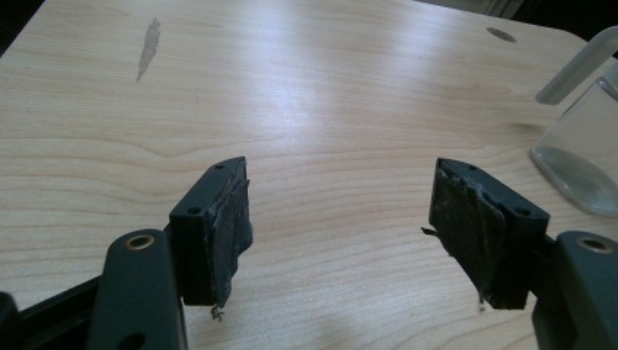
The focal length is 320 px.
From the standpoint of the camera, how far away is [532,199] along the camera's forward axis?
0.689ft

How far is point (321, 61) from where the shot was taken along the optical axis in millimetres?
269

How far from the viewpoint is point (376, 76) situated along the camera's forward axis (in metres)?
0.277

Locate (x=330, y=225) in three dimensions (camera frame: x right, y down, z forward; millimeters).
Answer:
(10, 24, 153)

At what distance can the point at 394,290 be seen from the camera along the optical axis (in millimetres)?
138

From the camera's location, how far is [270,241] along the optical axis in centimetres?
14.0

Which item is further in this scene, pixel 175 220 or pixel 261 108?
pixel 261 108

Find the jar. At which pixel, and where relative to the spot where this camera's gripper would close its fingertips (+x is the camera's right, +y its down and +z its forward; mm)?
(582, 156), offset (182, -15, 109)

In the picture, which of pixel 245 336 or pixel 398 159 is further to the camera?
pixel 398 159

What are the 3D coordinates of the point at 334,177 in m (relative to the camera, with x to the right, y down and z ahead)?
(0.014, 0.001, 0.178)

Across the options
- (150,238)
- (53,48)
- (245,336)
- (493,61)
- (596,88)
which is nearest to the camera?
(150,238)

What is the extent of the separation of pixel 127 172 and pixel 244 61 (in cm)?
13.0

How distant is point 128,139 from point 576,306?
0.581ft

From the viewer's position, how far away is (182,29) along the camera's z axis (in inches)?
9.72

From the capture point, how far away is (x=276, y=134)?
0.624 ft

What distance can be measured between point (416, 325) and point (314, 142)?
0.368ft

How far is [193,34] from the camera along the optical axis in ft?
0.808

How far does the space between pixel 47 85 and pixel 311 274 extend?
0.172m
